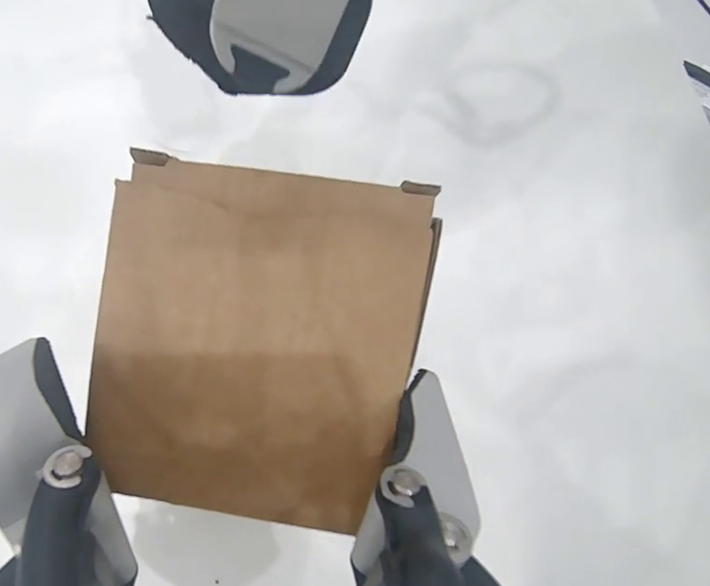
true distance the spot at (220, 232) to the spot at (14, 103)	8.0 inches
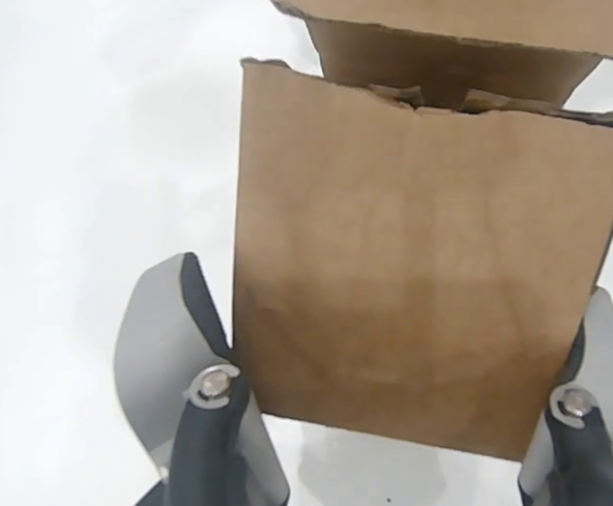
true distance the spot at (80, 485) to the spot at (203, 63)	8.1 inches
